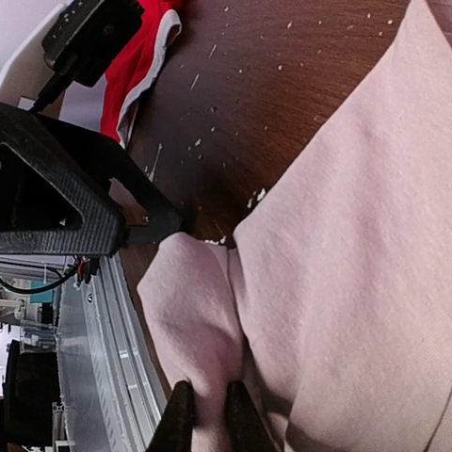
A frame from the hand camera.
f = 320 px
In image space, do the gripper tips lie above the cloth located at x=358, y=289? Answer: No.
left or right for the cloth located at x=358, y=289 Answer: Right.
